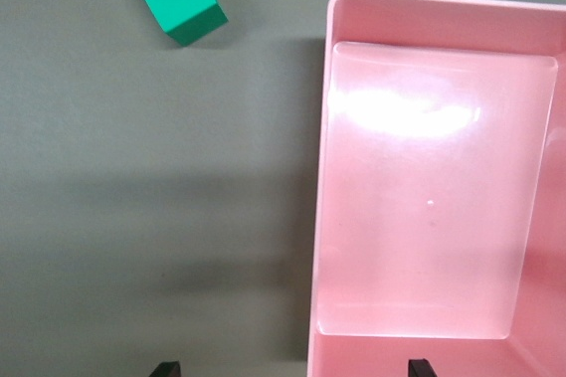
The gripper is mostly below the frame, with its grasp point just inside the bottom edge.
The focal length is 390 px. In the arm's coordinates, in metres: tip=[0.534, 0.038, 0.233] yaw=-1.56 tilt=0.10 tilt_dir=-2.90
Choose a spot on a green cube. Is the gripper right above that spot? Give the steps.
Green cube: at (186, 11)
Going straight down, the gripper lands at: (302, 236)
Offset right in the image ~ -0.086 m
Offset up in the image ~ 0.196 m
Image right, in the arm's axes = (cos(yaw), sin(yaw)) = (cos(-1.56), sin(-1.56)) = (0.011, -1.000)
Image up, in the arm's axes = (-sin(yaw), cos(yaw)) = (1.000, 0.011)
Move = offset right * image right + offset up * image up = -0.086 * (0.011, -1.000) + 0.196 * (1.000, 0.011) = (0.195, 0.088) m
Target = tip + move = (0.534, 0.038) + (0.195, 0.088) = (0.729, 0.126) m
Length of the move = sqrt(0.195**2 + 0.088**2) = 0.214 m
Lined up (within 0.02 m)? 0.214 >= 0.02, so no
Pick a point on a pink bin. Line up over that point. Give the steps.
Pink bin: at (478, 144)
Going straight down, the gripper lands at: (302, 236)
Offset right in the image ~ 0.177 m
Offset up in the image ~ 0.091 m
Image right, in the arm's axes = (cos(yaw), sin(yaw)) = (cos(-1.56), sin(-1.56)) = (0.011, -1.000)
Image up, in the arm's axes = (-sin(yaw), cos(yaw)) = (1.000, 0.011)
Move = offset right * image right + offset up * image up = 0.177 * (0.011, -1.000) + 0.091 * (1.000, 0.011) = (0.093, -0.176) m
Target = tip + move = (0.534, 0.038) + (0.093, -0.176) = (0.627, -0.138) m
Length of the move = sqrt(0.093**2 + (-0.176)**2) = 0.199 m
Lined up to begin with (within 0.02 m)? 0.199 >= 0.02, so no
